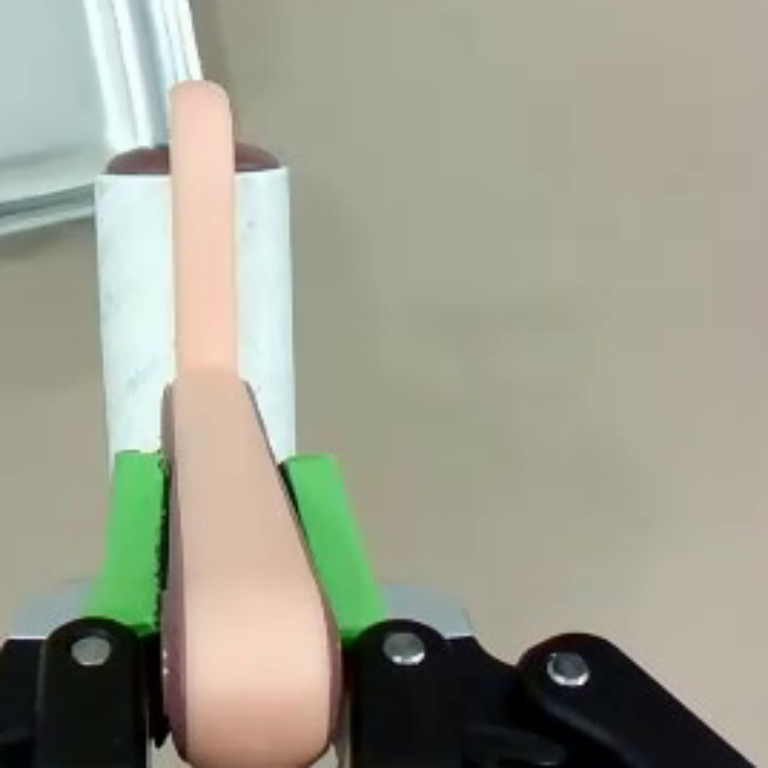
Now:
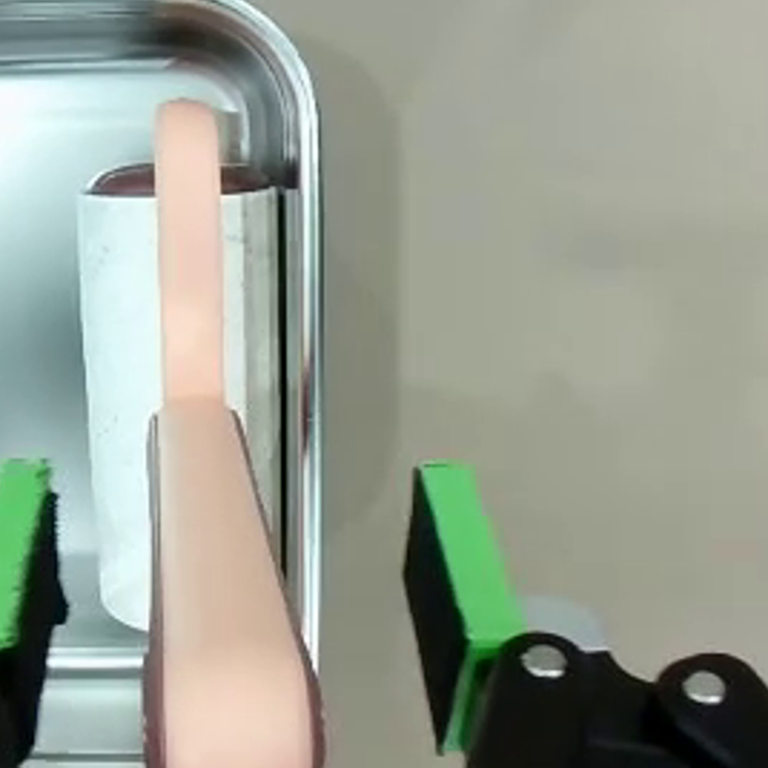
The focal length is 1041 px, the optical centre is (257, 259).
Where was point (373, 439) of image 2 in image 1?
[198, 9]
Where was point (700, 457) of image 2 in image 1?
[410, 4]
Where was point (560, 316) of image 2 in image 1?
out of view
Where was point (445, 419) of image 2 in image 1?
out of view
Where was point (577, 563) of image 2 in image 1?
[349, 81]
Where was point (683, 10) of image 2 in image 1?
out of view
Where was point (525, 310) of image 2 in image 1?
out of view
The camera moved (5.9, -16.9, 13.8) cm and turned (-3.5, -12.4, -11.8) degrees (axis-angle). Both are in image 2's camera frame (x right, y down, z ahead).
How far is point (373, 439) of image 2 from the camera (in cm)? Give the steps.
In image 1: (198, 9)
Lens distortion: small
With the camera's turn undone = (198, 9) rotated by (3.5, 12.4, 11.8) degrees = (486, -47)
Parallax in y = -47 - 439 = -486 px
Pixels from centre = -47 - 259 = -306 px
Depth = (focal length · move down - pixels from centre · move ahead) / parallax = (1041 · (-16.9) - (-306) · 13.8) / (-486) = (-17592.9 - (-4222.8)) / (-486) = -13370.1 / (-486) = 27.5 cm
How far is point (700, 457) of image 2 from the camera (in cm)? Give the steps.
In image 1: (410, 4)
Lens distortion: too large to triangulate
Depth ≈ 27.5 cm
